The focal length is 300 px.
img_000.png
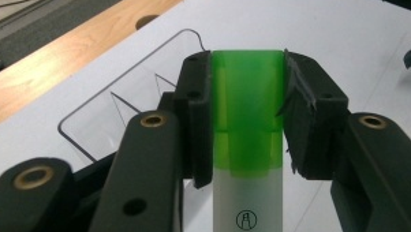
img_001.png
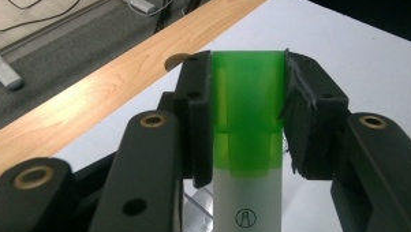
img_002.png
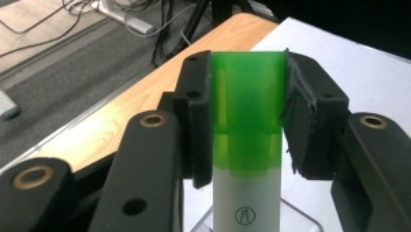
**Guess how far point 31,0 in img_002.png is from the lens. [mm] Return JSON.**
{"result_mm": 1988}

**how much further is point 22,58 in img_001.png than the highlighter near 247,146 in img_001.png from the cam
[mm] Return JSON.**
{"result_mm": 1365}

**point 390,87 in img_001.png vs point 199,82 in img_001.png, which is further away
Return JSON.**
{"result": "point 390,87 in img_001.png"}

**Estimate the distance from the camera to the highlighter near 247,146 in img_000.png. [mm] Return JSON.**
{"result_mm": 87}

